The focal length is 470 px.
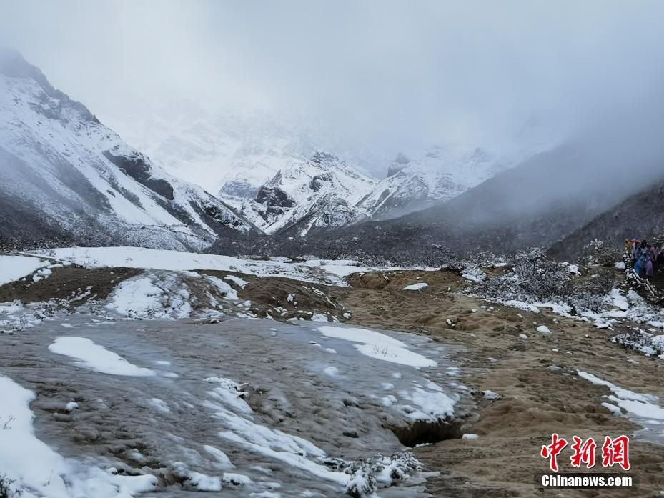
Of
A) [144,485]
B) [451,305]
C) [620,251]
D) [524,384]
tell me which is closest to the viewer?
[144,485]

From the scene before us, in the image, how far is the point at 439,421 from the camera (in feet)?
25.0

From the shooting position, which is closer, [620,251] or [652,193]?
[620,251]

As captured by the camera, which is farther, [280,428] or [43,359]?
[43,359]

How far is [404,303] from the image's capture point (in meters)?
22.2

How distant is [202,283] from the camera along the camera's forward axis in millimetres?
18425

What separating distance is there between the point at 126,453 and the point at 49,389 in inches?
75.0

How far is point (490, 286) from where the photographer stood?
27.9m

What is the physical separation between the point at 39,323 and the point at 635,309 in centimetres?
2193

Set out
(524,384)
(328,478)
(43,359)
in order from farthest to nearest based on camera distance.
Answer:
(524,384) → (43,359) → (328,478)

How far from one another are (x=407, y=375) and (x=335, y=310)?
32.5ft

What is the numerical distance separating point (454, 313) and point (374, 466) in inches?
601

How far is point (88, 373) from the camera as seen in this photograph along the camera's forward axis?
6740 mm

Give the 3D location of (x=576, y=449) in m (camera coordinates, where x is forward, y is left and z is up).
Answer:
(5.77, -2.99, -2.45)

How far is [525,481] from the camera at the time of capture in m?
4.85

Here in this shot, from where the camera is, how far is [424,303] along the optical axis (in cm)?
2218

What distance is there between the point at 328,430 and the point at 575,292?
21610mm

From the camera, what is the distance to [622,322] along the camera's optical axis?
1866cm

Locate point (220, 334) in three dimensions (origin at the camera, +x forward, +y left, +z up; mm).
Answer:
(12009, 2833, -2183)

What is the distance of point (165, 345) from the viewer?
33.7ft

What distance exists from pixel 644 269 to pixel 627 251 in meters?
2.89

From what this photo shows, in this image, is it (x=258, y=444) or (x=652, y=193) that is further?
(x=652, y=193)

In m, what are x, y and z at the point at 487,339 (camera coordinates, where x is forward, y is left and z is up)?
(15.18, -5.00, -2.92)
